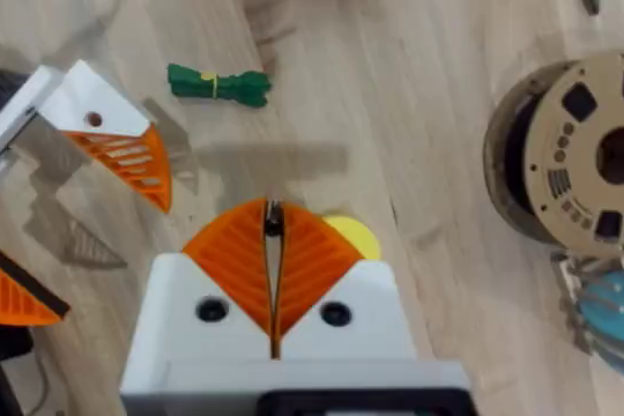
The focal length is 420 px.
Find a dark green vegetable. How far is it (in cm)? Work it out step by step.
Position in the image: (218, 84)
Endpoints: (168, 82), (268, 90)
Apparent size = sqrt((268 - 168)^2 + (90 - 82)^2) = 100 px
Actual size: about 9.5 cm
Distance = focal length * actual size / apparent size = 420 * 9.5 / 100 = 39.9 cm
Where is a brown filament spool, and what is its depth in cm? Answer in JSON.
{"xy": [569, 138], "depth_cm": 40.2}
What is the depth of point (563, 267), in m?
0.475
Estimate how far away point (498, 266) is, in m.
0.484
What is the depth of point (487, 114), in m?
0.461
